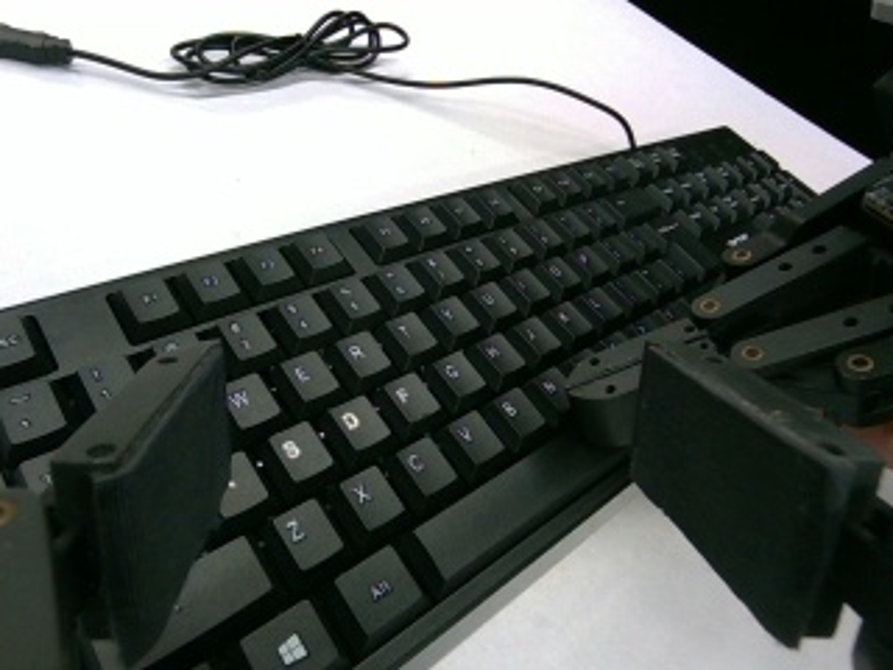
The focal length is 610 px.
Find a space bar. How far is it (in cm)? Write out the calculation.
Position in the image: (456, 542)
Opposite edges: (495, 480), (531, 530)
Size in pixels = sqrt((531 - 495)^2 + (530 - 480)^2) = 62 px
True size ≈ 1.6 cm
Distance from the camera = focal length * true size / size in pixels = 610 * 1.6 / 62 = 15.7 cm
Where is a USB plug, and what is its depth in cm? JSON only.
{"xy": [9, 43], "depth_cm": 25.4}
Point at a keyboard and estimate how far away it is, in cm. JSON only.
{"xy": [408, 319], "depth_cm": 19.4}
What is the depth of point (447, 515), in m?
0.157
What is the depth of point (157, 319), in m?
0.167
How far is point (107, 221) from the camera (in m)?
0.215
